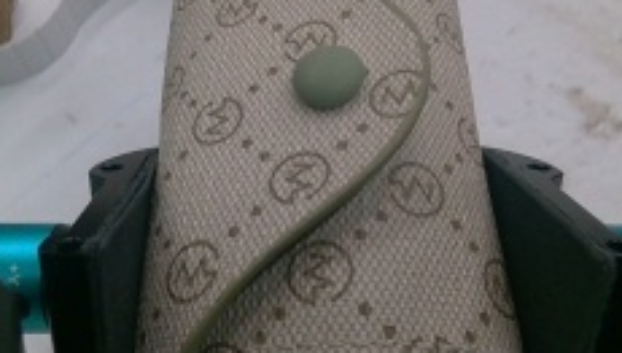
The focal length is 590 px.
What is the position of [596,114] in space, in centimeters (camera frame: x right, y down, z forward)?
(9.1, -2.0, 19.4)

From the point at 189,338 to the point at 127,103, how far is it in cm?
14.8

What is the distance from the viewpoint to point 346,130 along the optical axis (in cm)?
7.7

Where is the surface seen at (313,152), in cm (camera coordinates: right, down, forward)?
(0.0, -0.3, 7.6)

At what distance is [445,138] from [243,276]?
35 mm

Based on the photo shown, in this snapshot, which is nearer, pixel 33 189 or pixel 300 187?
pixel 300 187

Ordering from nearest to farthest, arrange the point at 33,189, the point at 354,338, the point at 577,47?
the point at 354,338 → the point at 33,189 → the point at 577,47

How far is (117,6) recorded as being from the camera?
0.23 m

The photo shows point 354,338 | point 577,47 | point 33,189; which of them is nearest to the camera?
point 354,338

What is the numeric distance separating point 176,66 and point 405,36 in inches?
1.38

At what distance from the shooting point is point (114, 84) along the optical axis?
0.21m

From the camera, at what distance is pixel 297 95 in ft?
0.27

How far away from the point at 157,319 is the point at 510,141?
14.4 cm

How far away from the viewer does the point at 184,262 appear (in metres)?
0.07

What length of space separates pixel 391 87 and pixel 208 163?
27mm

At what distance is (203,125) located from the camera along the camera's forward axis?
0.08 metres

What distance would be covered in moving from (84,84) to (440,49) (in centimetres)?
15.3

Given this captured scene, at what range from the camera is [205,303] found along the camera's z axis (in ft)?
0.22

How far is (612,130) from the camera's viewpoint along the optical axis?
0.19 m

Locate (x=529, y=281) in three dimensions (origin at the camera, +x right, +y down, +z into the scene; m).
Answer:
(0.030, 0.015, 0.083)

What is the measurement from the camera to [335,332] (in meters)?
0.07

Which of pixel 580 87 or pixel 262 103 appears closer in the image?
pixel 262 103
